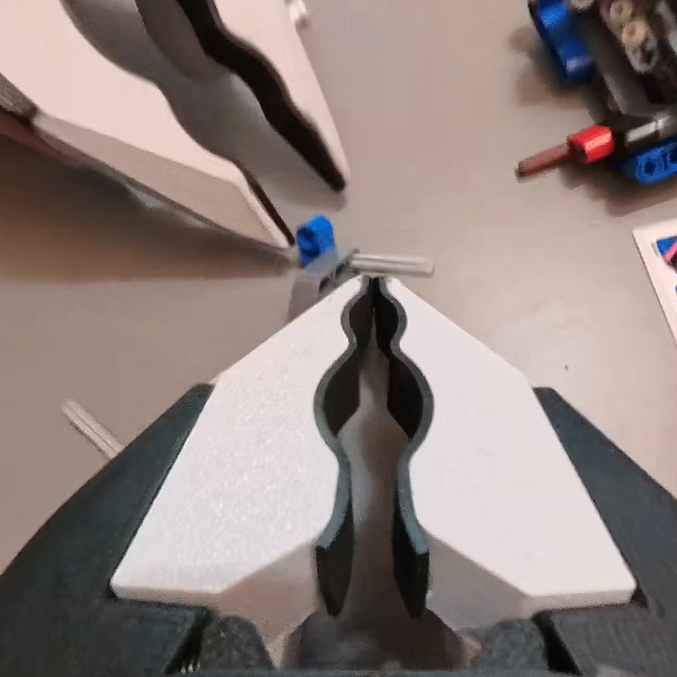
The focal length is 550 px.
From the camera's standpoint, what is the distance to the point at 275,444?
8.4 cm

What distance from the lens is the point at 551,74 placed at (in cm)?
17.1

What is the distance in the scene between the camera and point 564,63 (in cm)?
16.0

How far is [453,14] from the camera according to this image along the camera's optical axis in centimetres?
18.3

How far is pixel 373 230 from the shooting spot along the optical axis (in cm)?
16.4

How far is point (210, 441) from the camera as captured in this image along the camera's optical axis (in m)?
0.085

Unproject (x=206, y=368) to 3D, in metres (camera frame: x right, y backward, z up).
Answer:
(-0.037, -0.160, -0.008)

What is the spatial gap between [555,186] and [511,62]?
47 mm

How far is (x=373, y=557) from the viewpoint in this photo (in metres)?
0.139

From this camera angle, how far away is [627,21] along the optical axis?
0.482 ft

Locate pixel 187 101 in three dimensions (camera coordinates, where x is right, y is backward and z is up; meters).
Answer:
(-0.050, -0.188, 0.080)

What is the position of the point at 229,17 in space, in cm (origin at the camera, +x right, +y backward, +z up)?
(-2.6, -13.4, 7.7)

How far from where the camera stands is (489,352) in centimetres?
10.1
